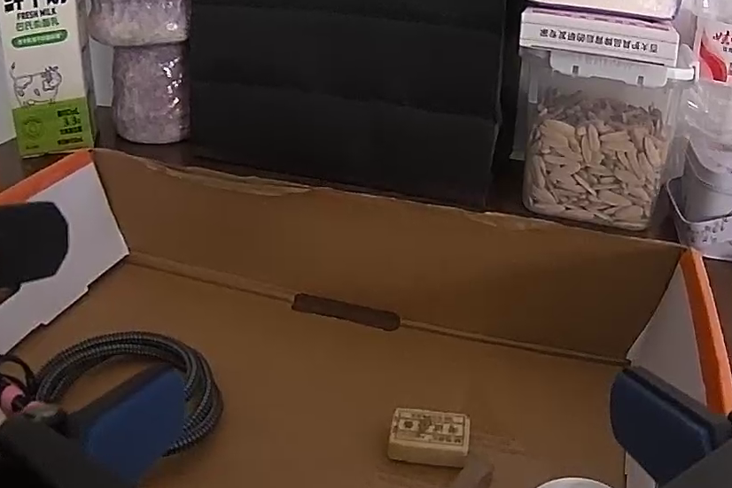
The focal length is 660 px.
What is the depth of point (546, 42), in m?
0.378
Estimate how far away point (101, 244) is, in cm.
35.3
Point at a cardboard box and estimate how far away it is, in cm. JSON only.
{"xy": [331, 310], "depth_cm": 33.9}
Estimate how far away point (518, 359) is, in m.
0.312
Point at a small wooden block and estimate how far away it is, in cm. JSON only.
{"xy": [420, 437], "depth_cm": 24.8}
